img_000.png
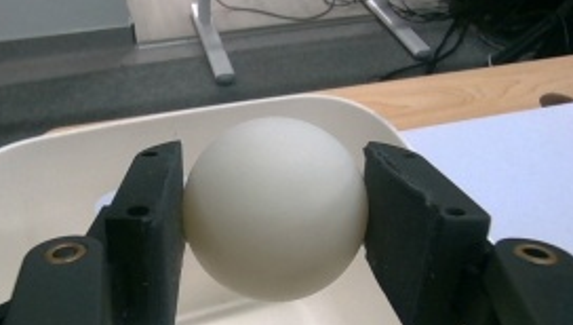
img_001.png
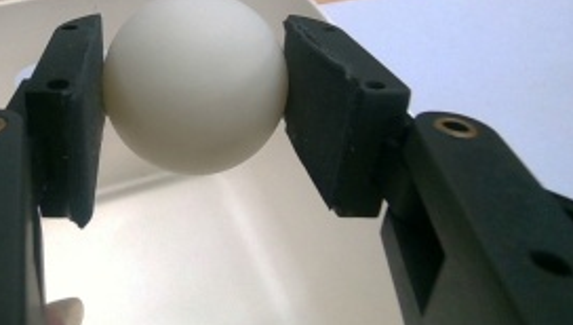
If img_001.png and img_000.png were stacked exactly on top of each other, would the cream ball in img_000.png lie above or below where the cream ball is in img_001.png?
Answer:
Below
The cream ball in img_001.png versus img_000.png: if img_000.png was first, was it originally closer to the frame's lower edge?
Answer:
Yes
